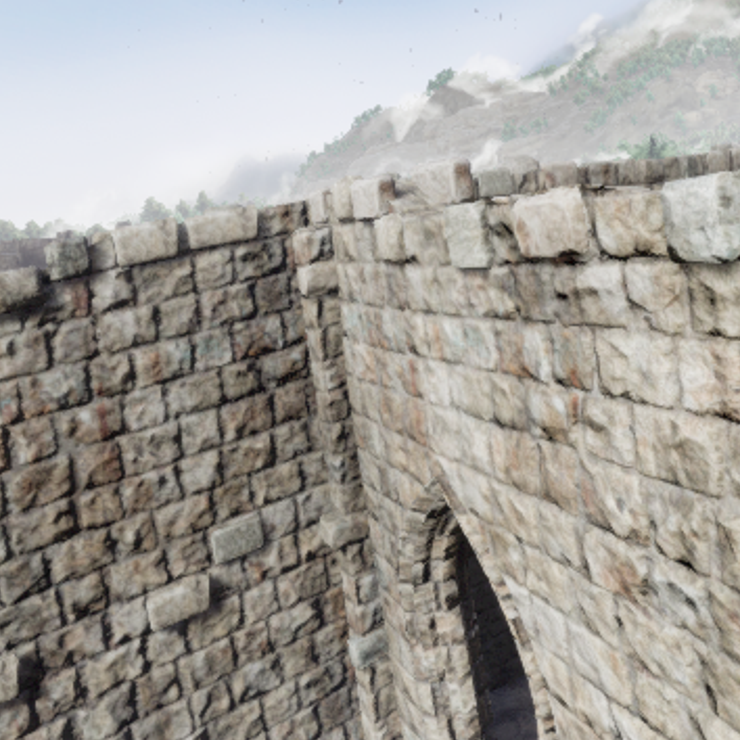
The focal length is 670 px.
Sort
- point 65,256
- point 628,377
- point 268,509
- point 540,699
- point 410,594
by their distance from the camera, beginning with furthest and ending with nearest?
point 268,509 → point 410,594 → point 65,256 → point 540,699 → point 628,377

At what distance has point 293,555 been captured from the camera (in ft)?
26.8

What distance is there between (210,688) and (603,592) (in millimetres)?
5193

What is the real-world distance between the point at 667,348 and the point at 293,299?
490cm

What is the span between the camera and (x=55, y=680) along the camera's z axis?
7.37 metres

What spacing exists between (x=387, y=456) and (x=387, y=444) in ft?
0.49

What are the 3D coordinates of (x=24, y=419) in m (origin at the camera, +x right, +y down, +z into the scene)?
(-3.23, 0.39, 6.79)

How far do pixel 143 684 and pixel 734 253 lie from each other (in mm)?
7268

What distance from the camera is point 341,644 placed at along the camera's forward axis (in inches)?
340

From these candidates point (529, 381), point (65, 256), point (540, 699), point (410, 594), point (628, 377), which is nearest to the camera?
point (628, 377)

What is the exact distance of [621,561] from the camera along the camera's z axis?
4.14 meters

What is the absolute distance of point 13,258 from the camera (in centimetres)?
5210

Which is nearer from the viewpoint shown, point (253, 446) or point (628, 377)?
point (628, 377)

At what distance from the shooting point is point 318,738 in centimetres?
873

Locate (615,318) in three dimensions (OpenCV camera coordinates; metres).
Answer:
(1.40, -0.30, 3.69)

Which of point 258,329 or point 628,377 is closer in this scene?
point 628,377

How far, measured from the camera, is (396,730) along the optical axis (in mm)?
8738

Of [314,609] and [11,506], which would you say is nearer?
[11,506]

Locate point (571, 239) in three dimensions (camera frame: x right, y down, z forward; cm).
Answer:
(116, -76, 368)

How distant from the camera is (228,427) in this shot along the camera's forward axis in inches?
298

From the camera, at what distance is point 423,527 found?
21.9ft

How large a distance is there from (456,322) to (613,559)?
1999 millimetres

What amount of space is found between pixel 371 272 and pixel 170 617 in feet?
13.6
